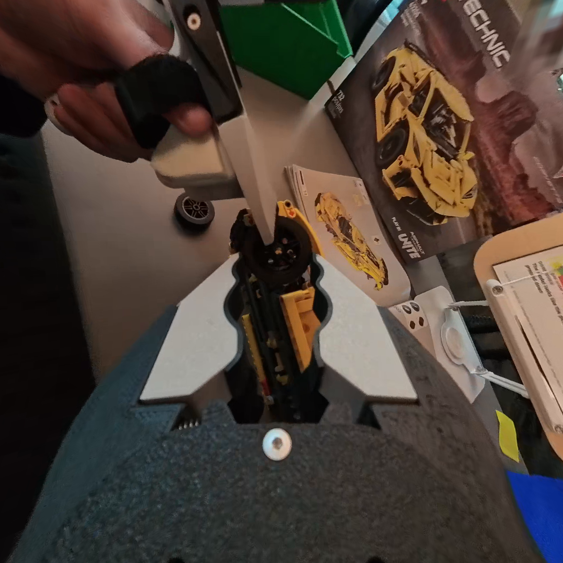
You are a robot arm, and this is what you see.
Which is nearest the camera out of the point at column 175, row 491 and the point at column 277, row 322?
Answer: point at column 175, row 491
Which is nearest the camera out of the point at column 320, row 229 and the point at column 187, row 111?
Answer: point at column 187, row 111
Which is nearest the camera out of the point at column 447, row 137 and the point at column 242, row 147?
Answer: point at column 242, row 147
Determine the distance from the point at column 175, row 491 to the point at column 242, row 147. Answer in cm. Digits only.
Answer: 13
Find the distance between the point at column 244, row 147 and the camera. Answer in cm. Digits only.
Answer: 12
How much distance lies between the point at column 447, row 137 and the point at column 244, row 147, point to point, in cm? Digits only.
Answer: 42
